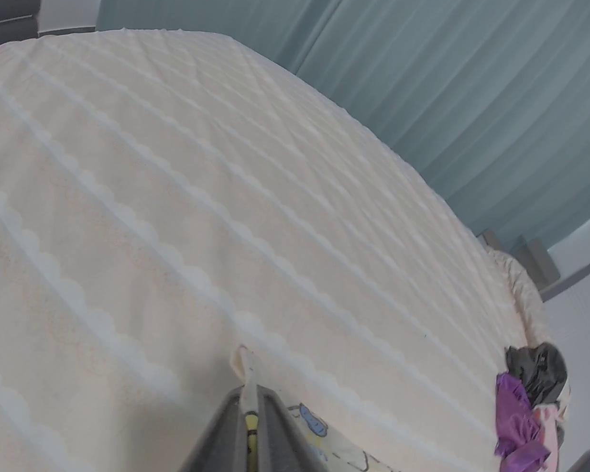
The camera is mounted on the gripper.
Say the depth of the spot at pixel (275,295). In centimeters, please. Round it.
22 cm.
Say the depth of the spot at pixel (424,159). In centimeters, please. Round it.
121 cm.
Say the depth of the spot at pixel (87,160). In centimeters, please. Round it.
19 cm.
